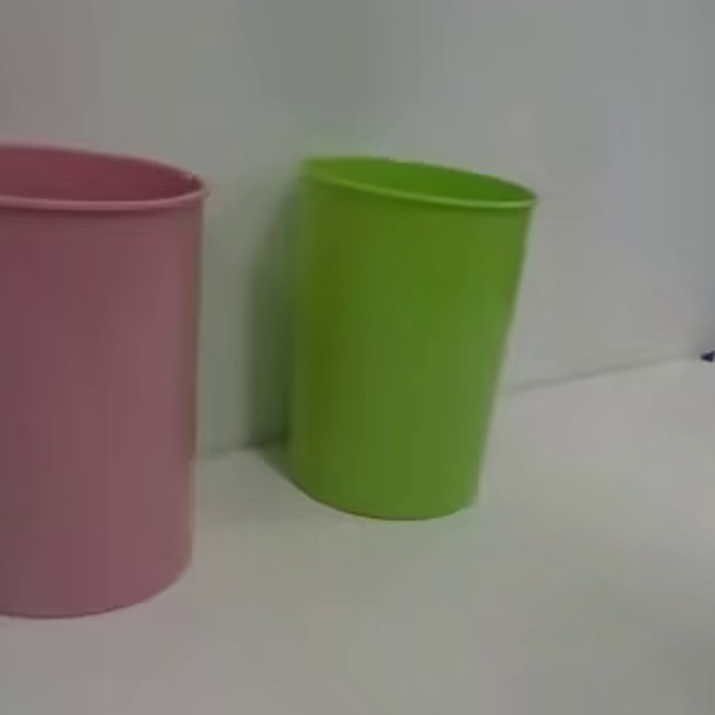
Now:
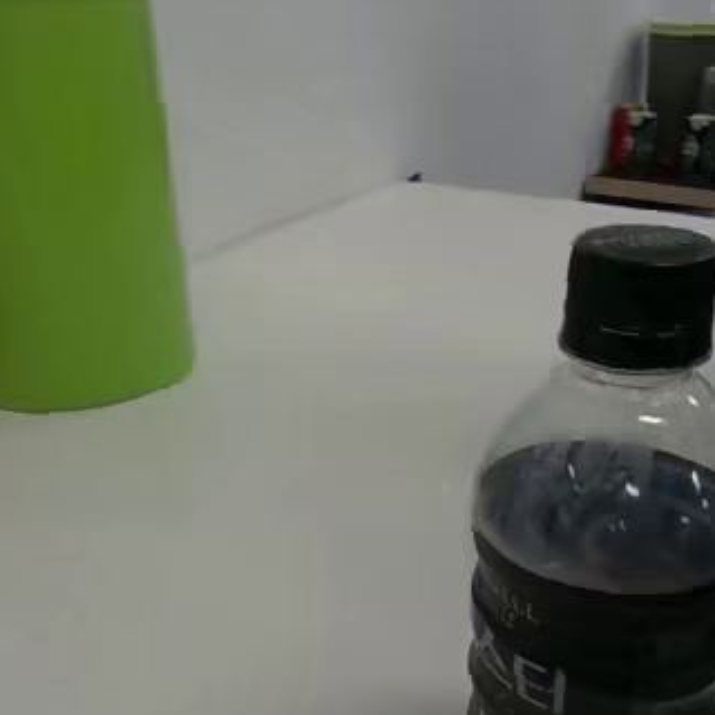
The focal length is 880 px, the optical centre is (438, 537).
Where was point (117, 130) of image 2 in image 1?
[476, 316]
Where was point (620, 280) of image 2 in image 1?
out of view
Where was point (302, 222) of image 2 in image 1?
[596, 380]
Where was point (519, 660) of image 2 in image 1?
out of view
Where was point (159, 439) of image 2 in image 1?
[430, 566]
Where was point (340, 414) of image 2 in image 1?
[586, 587]
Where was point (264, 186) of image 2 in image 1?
[573, 346]
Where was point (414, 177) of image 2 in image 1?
[707, 356]
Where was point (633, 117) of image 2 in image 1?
out of view
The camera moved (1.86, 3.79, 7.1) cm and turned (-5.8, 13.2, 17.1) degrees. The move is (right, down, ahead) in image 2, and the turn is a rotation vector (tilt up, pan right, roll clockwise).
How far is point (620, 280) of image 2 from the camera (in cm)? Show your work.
Match in image 1: out of view, so can't triangulate
Estimated depth ≈ 17.0 cm
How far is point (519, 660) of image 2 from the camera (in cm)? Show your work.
Match in image 1: out of view, so can't triangulate
Estimated depth ≈ 20.9 cm
